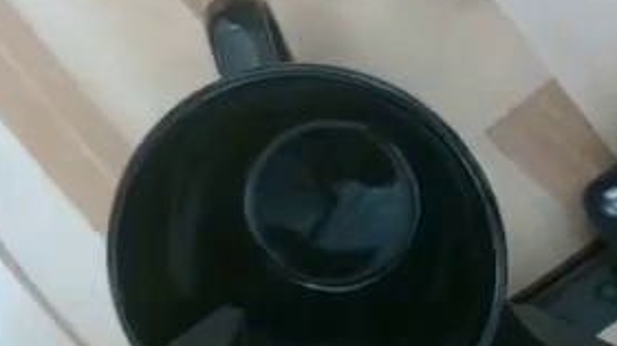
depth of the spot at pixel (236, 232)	0.253 m.
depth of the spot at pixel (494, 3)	0.249 m.
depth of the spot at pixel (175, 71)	0.268 m.
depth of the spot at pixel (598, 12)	0.244 m.
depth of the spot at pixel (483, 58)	0.253 m.
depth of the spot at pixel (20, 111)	0.280 m.
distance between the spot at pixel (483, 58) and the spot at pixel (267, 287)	0.111 m.
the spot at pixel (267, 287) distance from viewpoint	0.251 m.
